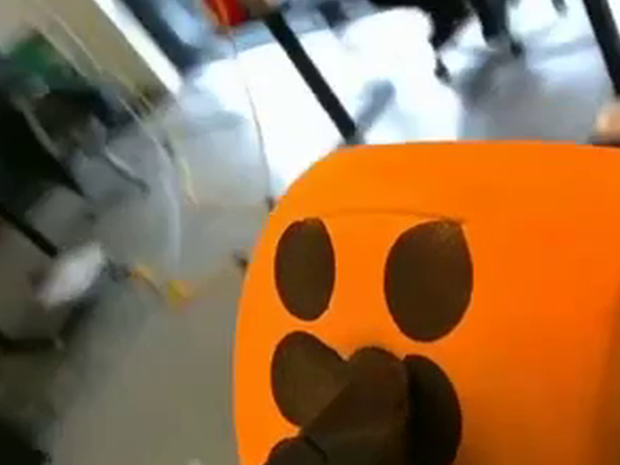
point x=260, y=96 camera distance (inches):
161.2
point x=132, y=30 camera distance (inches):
175.0
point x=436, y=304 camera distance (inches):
3.6
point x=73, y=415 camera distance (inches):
107.7
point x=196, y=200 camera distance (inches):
139.0
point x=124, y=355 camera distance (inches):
111.8
